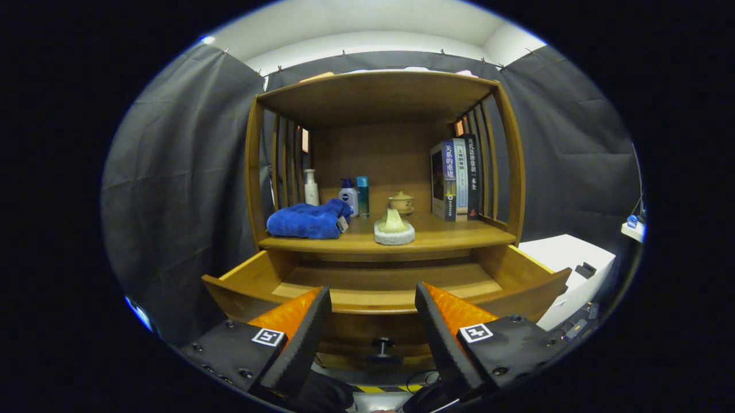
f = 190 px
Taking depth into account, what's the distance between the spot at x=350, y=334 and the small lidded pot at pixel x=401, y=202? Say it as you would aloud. four hundred seventy-eight millimetres
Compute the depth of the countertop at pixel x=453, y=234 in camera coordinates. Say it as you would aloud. three hundred sixty-three millimetres
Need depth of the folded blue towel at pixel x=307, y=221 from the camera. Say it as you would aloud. three hundred seventy-three millimetres
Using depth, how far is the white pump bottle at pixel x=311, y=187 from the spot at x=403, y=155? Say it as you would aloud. three hundred fifty millimetres
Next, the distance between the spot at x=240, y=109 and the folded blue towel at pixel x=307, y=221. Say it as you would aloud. one thousand two hundred twenty-nine millimetres
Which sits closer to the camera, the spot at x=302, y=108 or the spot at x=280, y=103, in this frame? the spot at x=280, y=103
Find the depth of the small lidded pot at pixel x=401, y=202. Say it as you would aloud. five hundred eighty-four millimetres
